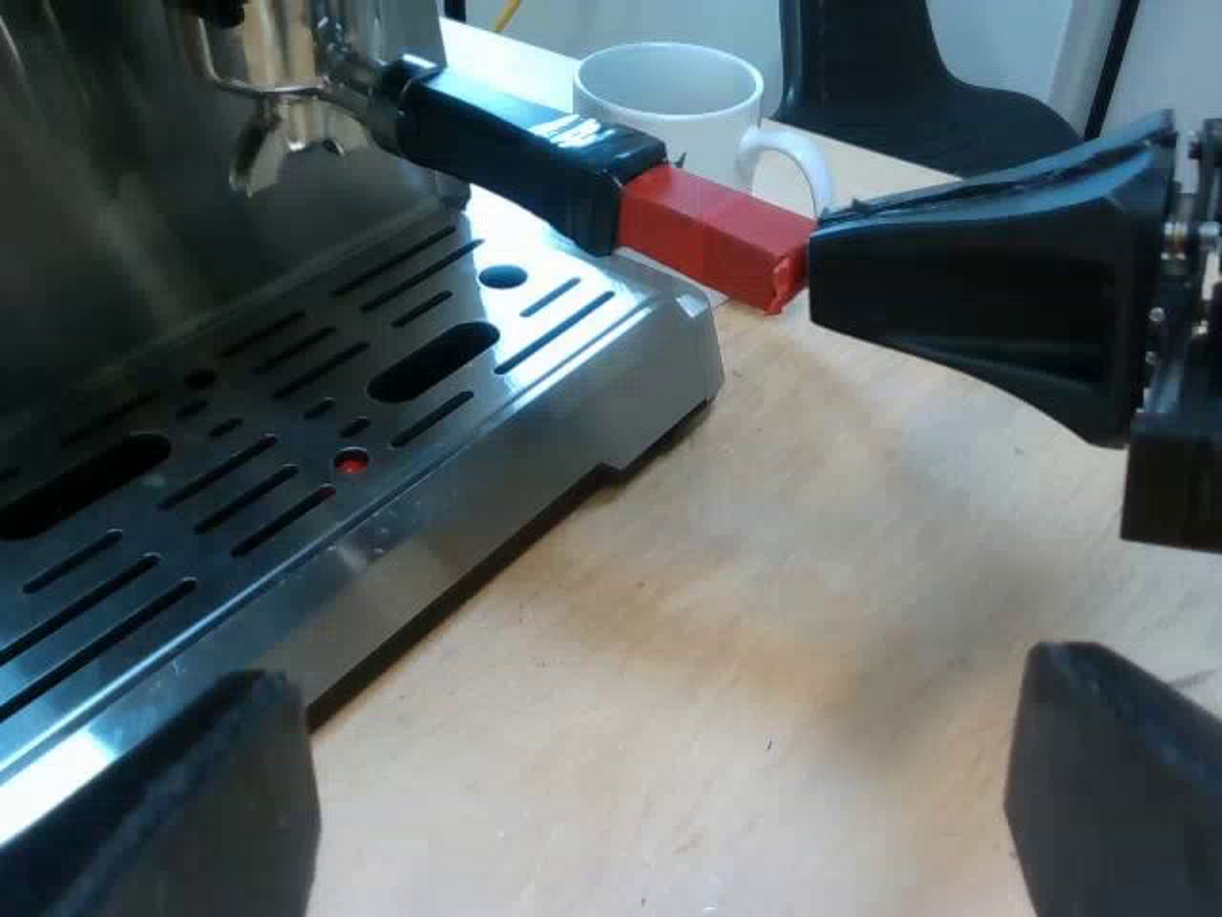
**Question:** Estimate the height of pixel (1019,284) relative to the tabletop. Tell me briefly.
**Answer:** Its height is 16.6 cm.

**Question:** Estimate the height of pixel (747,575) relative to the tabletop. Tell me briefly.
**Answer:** It's 0.0 cm up.

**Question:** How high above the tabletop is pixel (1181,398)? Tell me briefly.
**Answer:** It's 16.7 cm up.

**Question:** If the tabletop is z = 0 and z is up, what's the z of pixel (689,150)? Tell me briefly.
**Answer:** Its height is 8.0 cm.

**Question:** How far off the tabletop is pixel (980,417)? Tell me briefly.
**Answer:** It's 0.0 cm up.

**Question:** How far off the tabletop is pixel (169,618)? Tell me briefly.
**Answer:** Its height is 5.6 cm.

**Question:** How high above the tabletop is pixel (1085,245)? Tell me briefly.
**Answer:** It's 17.8 cm up.

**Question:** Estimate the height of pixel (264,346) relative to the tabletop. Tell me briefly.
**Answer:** It's 5.6 cm up.

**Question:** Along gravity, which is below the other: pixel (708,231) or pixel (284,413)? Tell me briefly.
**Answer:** Pixel (284,413) is lower.

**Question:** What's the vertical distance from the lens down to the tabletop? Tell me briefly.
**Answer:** The camera is at 28.4 cm.

